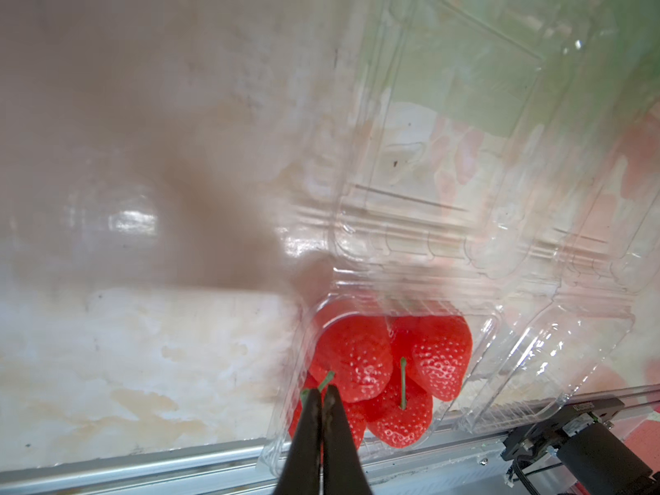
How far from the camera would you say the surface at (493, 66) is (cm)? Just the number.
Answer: 10.6
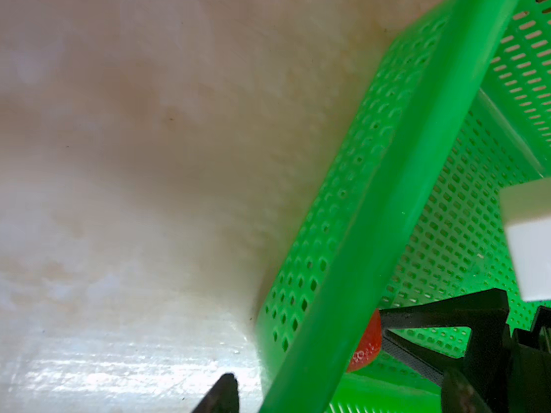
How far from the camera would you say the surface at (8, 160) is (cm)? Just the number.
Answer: 13.2
